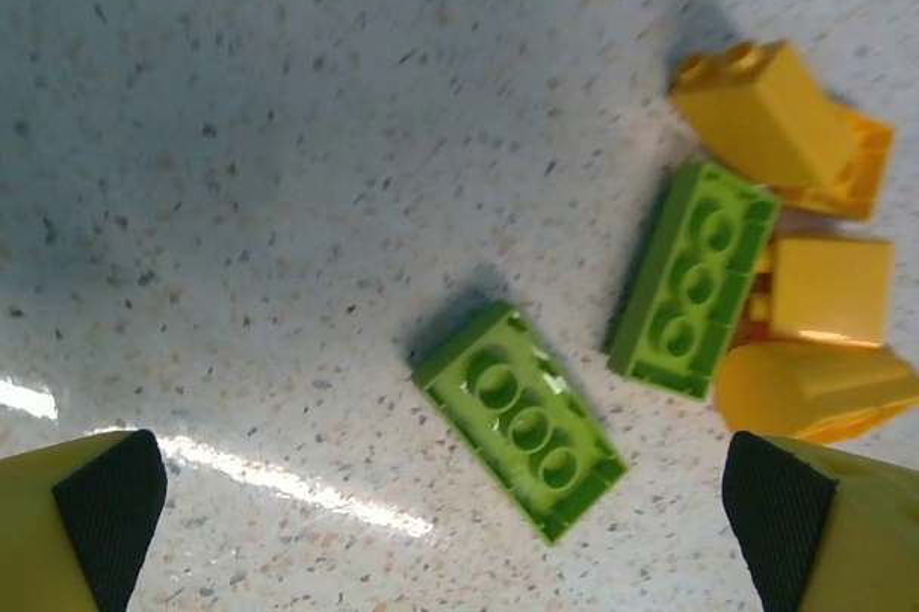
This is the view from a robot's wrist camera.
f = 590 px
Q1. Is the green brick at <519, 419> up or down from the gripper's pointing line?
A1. down

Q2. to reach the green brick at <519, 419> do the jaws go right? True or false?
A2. true

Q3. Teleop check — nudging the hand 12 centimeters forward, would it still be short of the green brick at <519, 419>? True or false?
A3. false

